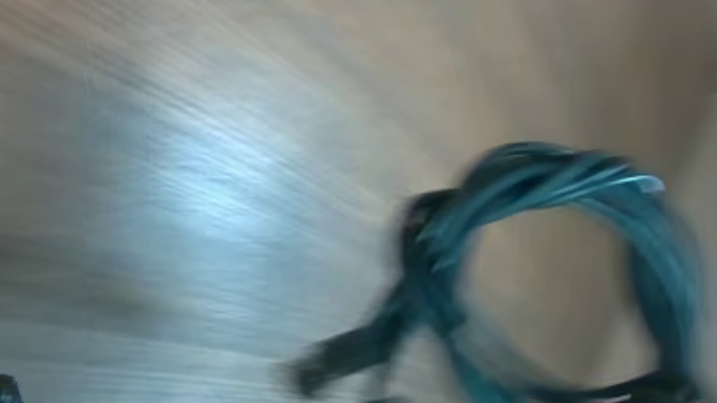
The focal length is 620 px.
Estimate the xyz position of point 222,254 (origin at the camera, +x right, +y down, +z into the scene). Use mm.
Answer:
(-55, 22, 249)

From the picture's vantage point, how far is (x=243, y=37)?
0.724ft

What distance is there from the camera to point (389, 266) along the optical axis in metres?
0.35

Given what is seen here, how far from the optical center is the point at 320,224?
11.43 inches

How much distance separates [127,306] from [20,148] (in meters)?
0.07

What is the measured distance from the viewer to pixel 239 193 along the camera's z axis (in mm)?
245

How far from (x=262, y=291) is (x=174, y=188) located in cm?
7.5

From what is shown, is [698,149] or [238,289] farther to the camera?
[698,149]

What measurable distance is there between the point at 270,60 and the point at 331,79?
3.6 centimetres

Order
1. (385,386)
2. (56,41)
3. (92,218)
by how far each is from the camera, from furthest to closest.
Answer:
1. (385,386)
2. (92,218)
3. (56,41)

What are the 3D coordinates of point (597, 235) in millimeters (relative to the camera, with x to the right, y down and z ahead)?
(243, 35, 642)

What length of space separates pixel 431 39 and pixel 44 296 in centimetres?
21.1

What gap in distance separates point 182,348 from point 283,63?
12.1cm

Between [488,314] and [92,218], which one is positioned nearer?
[92,218]

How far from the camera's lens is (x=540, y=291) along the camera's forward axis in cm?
55.8

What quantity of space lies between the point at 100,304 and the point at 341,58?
13.7 cm

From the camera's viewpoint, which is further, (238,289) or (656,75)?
(656,75)

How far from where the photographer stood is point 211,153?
0.745 ft

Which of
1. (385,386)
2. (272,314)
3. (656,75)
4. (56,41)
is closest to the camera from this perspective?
(56,41)

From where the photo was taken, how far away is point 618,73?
1.736 feet

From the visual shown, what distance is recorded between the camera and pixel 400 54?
294mm

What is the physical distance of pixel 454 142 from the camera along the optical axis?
35.9cm

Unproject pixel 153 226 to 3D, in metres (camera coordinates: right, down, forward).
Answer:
(-0.073, 0.009, 0.218)
